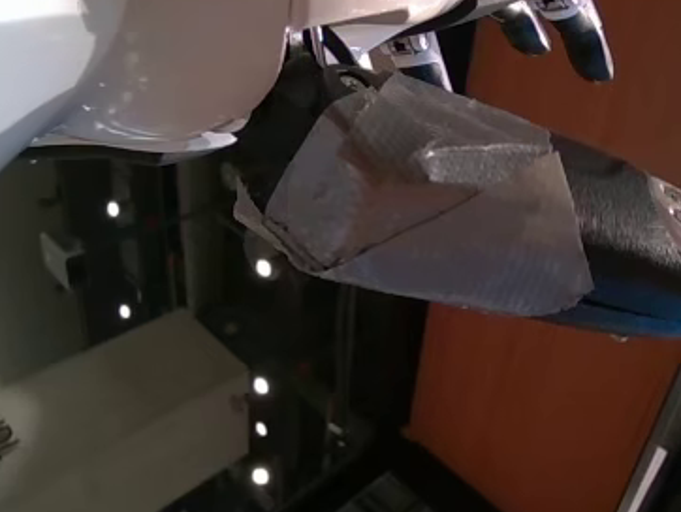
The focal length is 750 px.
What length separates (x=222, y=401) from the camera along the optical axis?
5124 mm

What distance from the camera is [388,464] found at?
33.51 inches

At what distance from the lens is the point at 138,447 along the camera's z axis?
4.960 metres

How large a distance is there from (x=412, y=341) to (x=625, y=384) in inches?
10.60

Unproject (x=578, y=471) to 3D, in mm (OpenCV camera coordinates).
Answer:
(217, 198, 669)

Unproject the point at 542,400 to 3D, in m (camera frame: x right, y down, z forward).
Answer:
(0.185, 0.132, 0.673)

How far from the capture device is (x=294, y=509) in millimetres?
799

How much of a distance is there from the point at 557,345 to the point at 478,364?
0.116 metres

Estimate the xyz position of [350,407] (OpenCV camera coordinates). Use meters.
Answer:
(0.066, 0.818, 4.140)

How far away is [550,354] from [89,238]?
5.025 m

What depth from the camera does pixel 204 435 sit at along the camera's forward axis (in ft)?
16.491

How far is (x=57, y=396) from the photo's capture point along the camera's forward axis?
5146 millimetres

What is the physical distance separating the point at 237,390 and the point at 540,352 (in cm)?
469.2

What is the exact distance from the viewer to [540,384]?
669 mm

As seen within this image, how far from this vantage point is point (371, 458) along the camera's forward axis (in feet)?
2.783

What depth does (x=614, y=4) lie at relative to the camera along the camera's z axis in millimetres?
468

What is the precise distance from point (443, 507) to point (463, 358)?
0.180 metres
